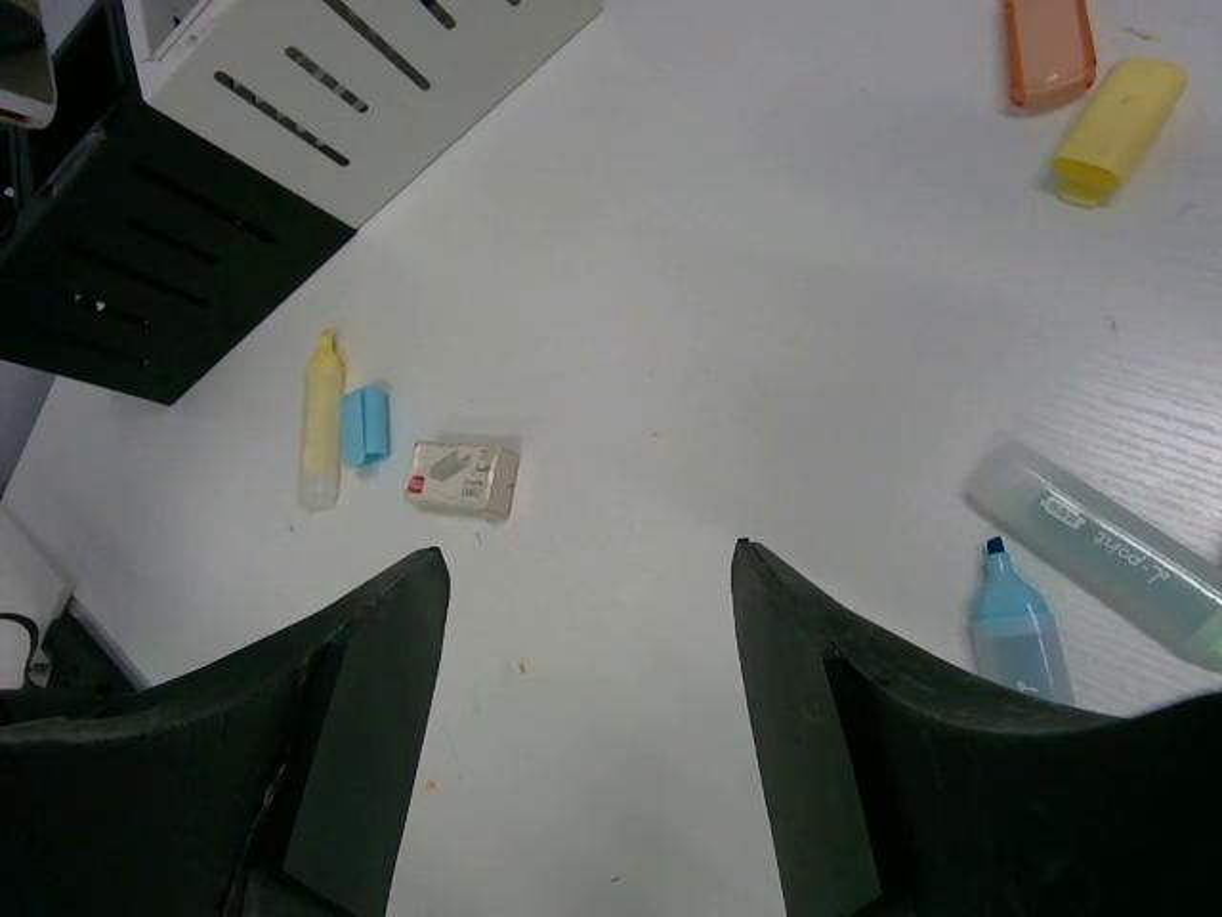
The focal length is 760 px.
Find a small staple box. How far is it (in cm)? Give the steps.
Location: (459, 476)
Edges: (456, 510), (467, 444)
Size in pixels = √((467 − 456)² + (510 − 444)²) = 67 px
Actual size ≈ 3.1 cm
Distance from the camera = focal length × actual size ÷ size in pixels = 760 × 3.1 ÷ 67 = 35.2 cm
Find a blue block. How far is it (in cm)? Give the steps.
Location: (365, 421)
Edges: (366, 386), (366, 465)
Size in pixels = 465 − 386 = 79 px
Actual size ≈ 4.2 cm
Distance from the camera = focal length × actual size ÷ size in pixels = 760 × 4.2 ÷ 79 = 40.4 cm
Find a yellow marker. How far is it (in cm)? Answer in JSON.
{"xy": [321, 421], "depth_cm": 40.8}
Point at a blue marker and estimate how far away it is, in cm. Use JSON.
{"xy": [1012, 633], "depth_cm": 23.0}
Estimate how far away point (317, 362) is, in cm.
41.8
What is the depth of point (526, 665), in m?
0.326
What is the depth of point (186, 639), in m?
0.444
